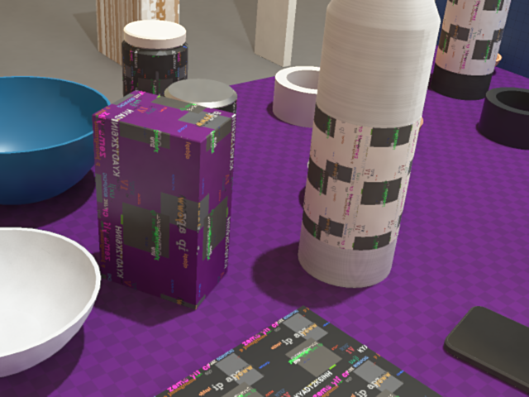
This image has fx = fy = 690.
What distance separates the spot at <6, 68> from the camera? Tell me briefly. Answer: Depth: 347.4 cm.
Quick one: depth of the spot at <365, 1>? Tell me briefly. Answer: 50.5 cm.
How far from the camera would you say the box @ <164, 195> is? Tell me briefly. Answer: It's roughly 53.3 cm from the lens.
